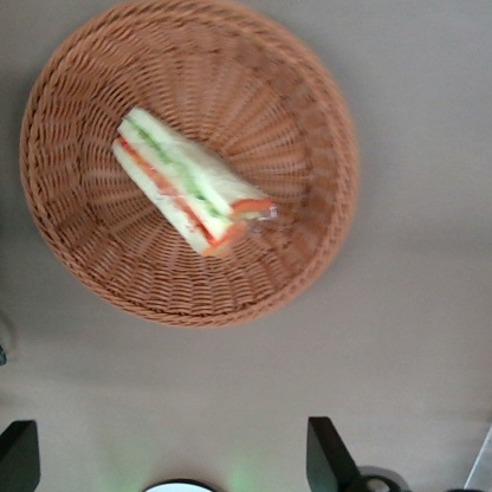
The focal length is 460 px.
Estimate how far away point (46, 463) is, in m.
0.662
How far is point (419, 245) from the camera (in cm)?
47.8
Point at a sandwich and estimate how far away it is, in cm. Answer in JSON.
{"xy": [192, 183], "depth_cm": 35.4}
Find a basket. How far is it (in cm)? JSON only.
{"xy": [79, 254], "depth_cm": 44.8}
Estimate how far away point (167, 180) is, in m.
0.365
